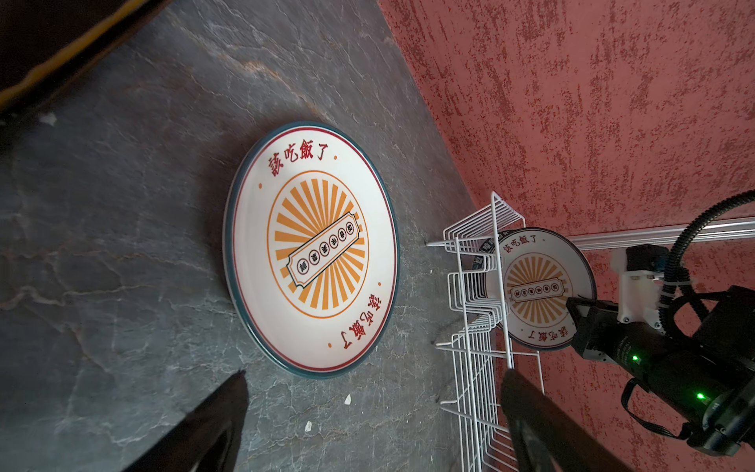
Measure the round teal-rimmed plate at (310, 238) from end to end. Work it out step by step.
Actual span: about 18.7 cm
Endpoints: (311, 122), (311, 377)
Span in the image = 377 - 122 = 255 px
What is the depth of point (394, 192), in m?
0.373
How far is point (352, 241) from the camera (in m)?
0.279
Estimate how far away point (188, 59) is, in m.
0.171
